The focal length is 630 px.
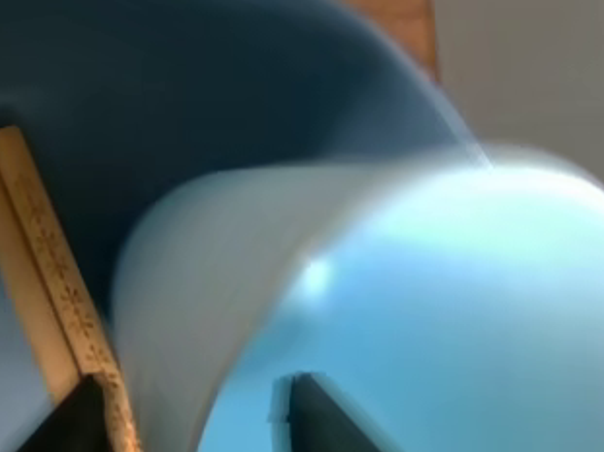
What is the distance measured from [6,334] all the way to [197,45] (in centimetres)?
7.5

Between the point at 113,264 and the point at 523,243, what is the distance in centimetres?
8.5

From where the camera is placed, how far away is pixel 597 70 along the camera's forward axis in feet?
0.59

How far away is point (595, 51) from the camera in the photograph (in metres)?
0.18

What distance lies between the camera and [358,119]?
0.15m

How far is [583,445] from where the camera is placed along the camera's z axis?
0.368 feet

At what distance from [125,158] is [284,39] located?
45mm

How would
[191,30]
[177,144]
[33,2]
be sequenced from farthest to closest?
[177,144]
[191,30]
[33,2]

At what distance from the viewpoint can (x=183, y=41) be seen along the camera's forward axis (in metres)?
0.13

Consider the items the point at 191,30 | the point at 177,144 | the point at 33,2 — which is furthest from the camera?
the point at 177,144

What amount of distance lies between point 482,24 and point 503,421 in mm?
127

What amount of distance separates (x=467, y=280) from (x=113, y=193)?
78mm

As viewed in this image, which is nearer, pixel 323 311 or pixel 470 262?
pixel 470 262

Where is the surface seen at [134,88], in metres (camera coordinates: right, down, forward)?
(-0.038, -0.031, 0.137)

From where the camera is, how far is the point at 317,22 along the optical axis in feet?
0.42

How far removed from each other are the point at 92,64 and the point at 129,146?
22mm

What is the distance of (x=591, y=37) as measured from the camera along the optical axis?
0.585ft

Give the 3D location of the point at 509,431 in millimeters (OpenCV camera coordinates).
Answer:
(35, 36, 120)

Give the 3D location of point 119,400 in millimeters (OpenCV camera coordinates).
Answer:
(-35, 34, 120)

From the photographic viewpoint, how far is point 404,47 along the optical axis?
0.680 ft

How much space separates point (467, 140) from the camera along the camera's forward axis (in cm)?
14.6
